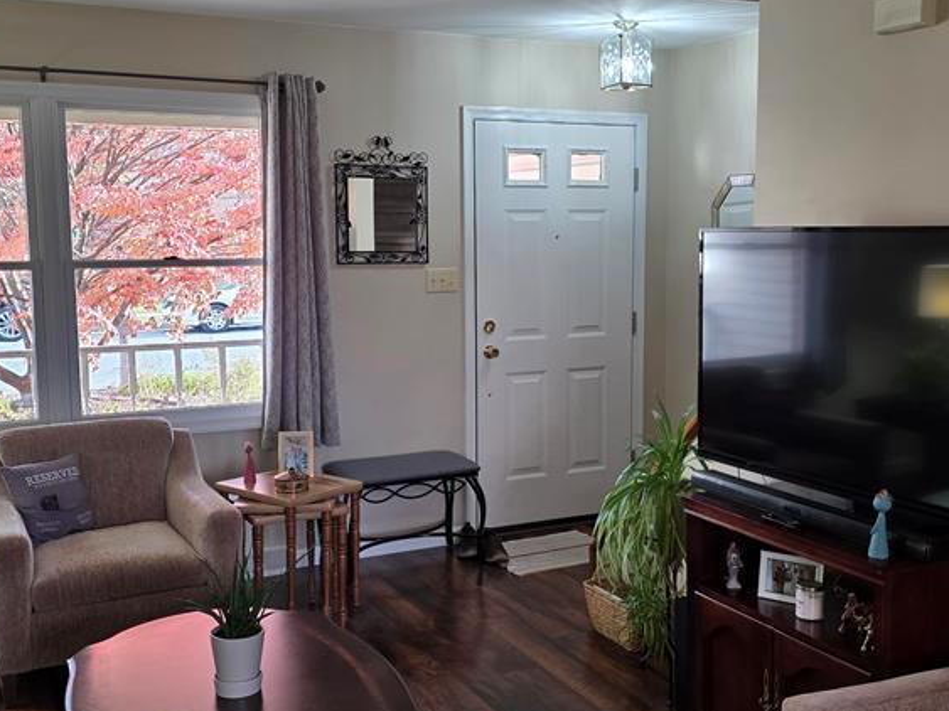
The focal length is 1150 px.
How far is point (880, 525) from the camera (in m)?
2.833
